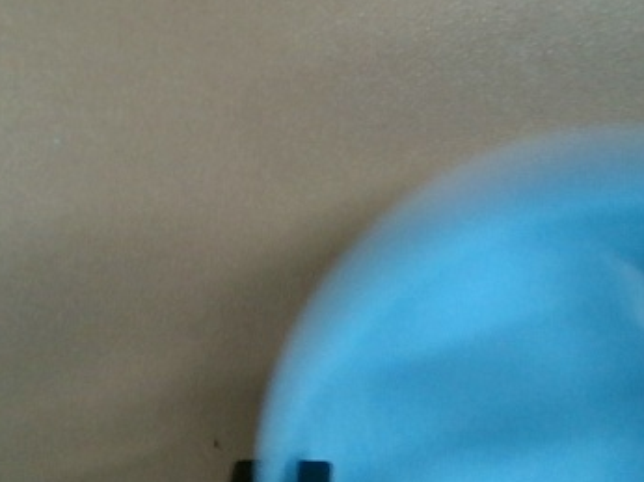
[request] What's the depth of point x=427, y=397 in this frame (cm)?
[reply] 18.1 cm
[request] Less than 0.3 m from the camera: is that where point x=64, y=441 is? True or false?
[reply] true
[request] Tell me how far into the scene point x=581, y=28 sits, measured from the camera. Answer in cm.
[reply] 18.3 cm
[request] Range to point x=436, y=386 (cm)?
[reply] 18.1 cm
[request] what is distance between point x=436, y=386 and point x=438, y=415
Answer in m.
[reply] 0.008 m
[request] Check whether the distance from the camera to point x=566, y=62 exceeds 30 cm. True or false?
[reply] false
